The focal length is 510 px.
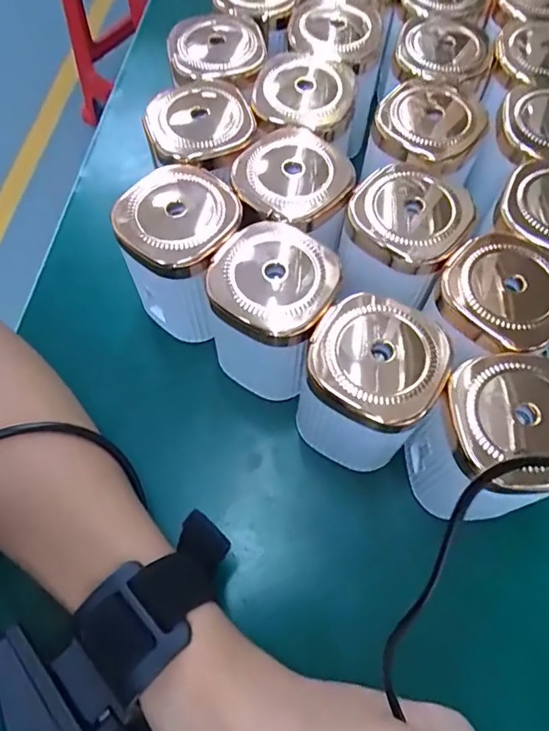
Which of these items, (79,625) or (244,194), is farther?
(244,194)

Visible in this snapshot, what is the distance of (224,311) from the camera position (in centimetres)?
22.3

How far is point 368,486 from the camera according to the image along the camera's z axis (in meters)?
0.27

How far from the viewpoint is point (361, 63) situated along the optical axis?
11.52 inches

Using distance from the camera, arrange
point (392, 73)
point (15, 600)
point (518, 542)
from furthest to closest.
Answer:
point (392, 73) → point (518, 542) → point (15, 600)

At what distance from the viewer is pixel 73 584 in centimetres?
19.3

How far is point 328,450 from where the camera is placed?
0.858ft

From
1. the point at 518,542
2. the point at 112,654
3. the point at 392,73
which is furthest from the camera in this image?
the point at 392,73

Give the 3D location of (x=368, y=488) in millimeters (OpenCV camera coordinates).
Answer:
(49, 64, 268)

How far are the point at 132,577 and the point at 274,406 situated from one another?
0.396 ft

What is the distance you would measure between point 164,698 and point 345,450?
13.4 cm

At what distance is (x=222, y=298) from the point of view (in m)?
0.22

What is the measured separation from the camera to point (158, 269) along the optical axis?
233 millimetres

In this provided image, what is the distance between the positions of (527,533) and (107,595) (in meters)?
0.19

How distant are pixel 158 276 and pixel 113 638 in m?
0.15

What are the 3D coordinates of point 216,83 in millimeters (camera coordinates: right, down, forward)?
(-33, -161, 291)

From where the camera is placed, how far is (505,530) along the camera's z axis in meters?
0.25

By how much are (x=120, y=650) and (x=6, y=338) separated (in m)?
0.14

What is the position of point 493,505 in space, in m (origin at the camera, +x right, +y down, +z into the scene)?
(0.106, 0.068, 0.247)

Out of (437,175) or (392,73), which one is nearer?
(437,175)

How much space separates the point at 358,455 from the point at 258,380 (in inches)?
2.54

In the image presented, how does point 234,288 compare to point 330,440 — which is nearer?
point 234,288

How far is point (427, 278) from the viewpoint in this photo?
236 millimetres
